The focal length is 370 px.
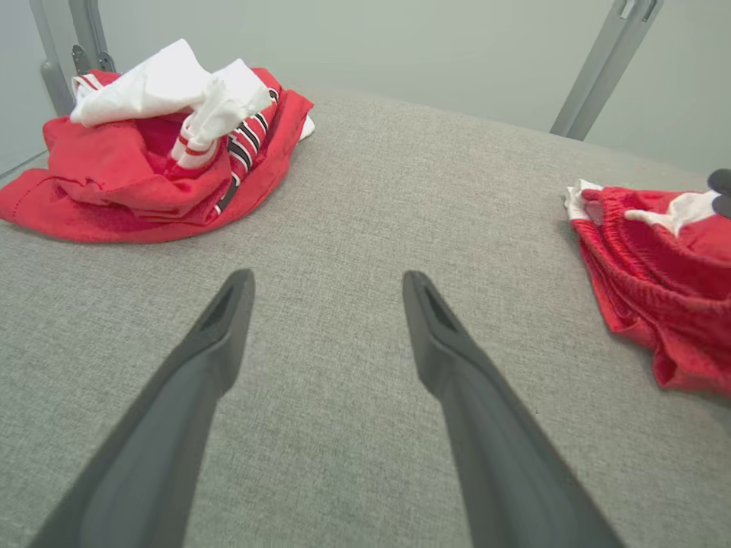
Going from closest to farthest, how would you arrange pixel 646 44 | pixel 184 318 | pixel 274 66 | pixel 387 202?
1. pixel 184 318
2. pixel 387 202
3. pixel 646 44
4. pixel 274 66

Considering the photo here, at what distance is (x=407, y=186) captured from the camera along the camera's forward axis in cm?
27.9

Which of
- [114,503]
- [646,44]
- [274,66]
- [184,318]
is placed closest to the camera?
[114,503]

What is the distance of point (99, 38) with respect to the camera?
2.345 feet

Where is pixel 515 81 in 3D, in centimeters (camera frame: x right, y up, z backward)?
(26.4, 34.0, -67.0)

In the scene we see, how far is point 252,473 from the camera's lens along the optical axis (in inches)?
5.64

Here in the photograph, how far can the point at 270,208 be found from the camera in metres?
0.24

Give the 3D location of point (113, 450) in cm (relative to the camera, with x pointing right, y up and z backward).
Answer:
(-4.0, -2.9, -5.5)

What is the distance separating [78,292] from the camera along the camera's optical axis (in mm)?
173

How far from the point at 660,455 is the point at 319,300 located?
0.17 metres

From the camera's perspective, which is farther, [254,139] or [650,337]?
[254,139]

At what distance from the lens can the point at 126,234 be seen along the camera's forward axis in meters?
0.19

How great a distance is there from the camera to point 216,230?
0.704 feet

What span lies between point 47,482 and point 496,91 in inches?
30.71

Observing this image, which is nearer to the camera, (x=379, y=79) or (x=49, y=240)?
(x=49, y=240)

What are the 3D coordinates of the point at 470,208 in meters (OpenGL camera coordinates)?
(0.073, 0.047, -0.272)

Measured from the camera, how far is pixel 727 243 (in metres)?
0.23

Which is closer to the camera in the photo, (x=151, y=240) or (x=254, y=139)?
(x=151, y=240)

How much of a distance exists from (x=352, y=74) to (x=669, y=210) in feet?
2.01

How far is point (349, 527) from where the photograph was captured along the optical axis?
140 mm

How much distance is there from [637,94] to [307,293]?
0.75 m

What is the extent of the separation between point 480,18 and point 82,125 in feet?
2.10

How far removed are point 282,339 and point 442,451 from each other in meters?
0.09
